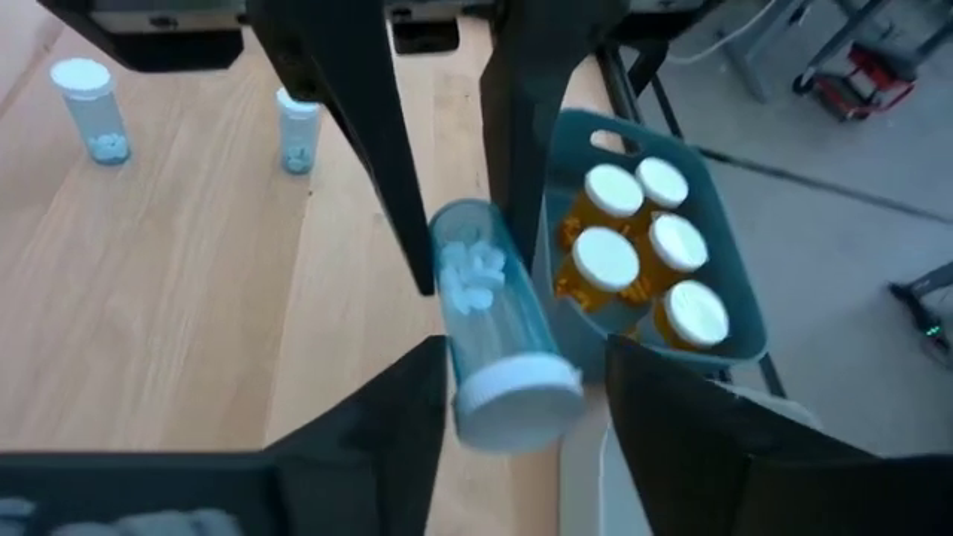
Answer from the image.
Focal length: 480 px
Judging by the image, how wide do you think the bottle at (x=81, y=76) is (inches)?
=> 1.0 in
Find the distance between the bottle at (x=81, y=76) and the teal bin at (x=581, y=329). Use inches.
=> 12.3 in
